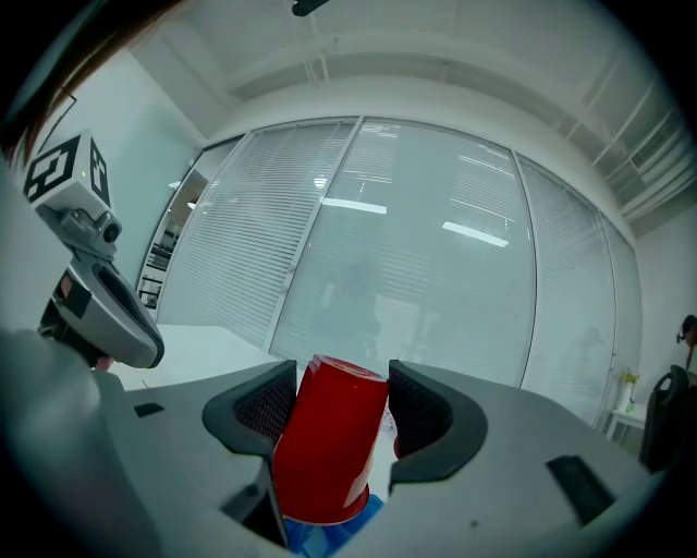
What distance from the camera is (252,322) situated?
26.18 inches

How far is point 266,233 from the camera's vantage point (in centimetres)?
76.4

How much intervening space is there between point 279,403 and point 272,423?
1.0 centimetres

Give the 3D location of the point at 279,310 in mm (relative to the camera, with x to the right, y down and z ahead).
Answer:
(-278, 121, 650)

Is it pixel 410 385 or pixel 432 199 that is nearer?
pixel 410 385

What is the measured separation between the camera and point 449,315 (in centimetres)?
54.8

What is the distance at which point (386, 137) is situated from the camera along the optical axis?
31.74 inches

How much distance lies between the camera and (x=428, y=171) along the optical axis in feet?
2.301

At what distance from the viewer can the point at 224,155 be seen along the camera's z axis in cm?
122.2

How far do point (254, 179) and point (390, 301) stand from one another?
1113 millimetres

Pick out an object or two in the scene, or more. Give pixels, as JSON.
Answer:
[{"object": "inverted red cup", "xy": [325, 452]}]

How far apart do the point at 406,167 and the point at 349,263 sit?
60.4 centimetres

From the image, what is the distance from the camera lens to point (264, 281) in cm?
70.1

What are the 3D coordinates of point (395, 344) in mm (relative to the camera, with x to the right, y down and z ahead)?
(179, 232, 559)

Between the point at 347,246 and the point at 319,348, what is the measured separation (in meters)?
0.421

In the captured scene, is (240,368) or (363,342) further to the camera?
(363,342)

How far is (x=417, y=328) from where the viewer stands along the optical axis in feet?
1.833

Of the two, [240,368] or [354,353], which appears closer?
[240,368]
